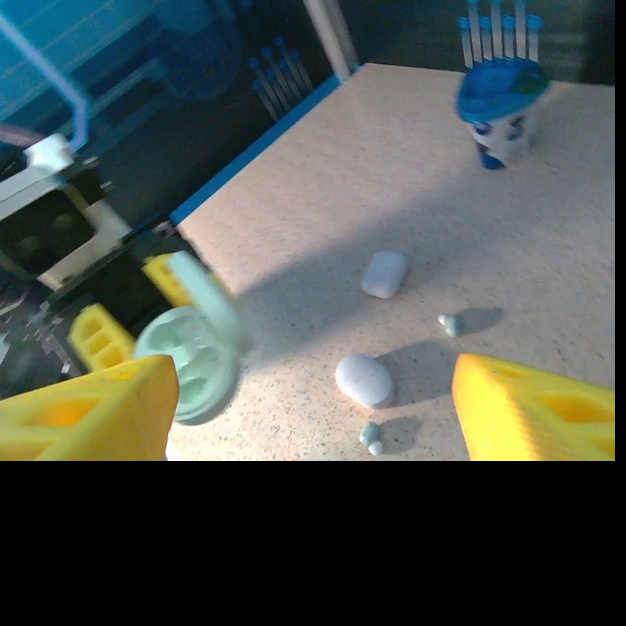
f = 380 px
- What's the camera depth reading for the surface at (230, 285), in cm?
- Somewhere near 55.6 centimeters.
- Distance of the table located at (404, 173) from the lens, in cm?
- Close to 55.2 centimeters.
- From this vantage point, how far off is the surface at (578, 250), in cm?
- Roughly 37.2 centimeters.
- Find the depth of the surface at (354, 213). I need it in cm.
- About 54.3 centimeters from the camera.
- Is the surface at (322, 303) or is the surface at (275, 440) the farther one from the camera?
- I'd go with the surface at (322, 303).
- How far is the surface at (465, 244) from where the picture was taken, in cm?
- It's roughly 43.1 centimeters from the lens.
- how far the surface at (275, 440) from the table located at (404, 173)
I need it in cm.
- About 38.7 centimeters.
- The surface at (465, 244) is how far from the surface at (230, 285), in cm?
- 32.8 centimeters or so.
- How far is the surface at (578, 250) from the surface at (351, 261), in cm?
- The distance is about 24.5 centimeters.
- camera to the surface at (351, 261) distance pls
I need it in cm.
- I'd say 48.8 centimeters.
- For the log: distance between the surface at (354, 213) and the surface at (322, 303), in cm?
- approx 14.8 centimeters
